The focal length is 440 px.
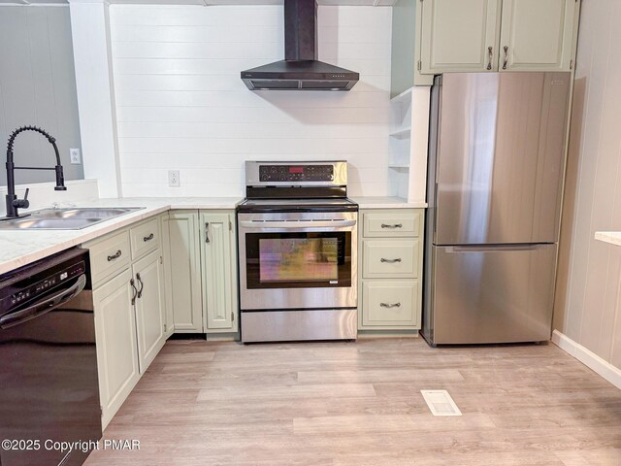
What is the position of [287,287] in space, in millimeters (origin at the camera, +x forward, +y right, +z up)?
(2734, -143, -344)

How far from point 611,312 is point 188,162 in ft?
9.22

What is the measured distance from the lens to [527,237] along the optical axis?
2615 millimetres

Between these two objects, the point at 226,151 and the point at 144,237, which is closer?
the point at 144,237

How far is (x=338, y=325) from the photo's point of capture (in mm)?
2797

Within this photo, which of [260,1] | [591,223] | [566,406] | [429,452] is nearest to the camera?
[429,452]

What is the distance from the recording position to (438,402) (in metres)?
2.12

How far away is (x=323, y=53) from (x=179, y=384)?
2.38 meters

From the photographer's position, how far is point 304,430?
1.91 meters

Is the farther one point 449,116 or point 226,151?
point 226,151

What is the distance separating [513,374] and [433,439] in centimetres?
83

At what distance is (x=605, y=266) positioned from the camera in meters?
2.35

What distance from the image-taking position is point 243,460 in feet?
5.64

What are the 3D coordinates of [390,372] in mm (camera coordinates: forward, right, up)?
(2430, 446, -776)

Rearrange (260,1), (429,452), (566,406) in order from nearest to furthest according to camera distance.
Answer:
(429,452), (566,406), (260,1)

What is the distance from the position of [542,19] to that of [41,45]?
3257mm

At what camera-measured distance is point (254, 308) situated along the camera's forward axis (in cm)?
275

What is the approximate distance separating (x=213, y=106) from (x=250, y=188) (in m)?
0.66

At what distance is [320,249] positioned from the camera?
2.72 meters

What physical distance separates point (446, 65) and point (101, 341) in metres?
2.31

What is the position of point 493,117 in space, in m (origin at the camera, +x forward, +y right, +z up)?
(2.49, 1.04, 0.66)

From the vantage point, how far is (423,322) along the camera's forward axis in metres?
2.89

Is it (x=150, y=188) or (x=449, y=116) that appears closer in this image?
(x=449, y=116)
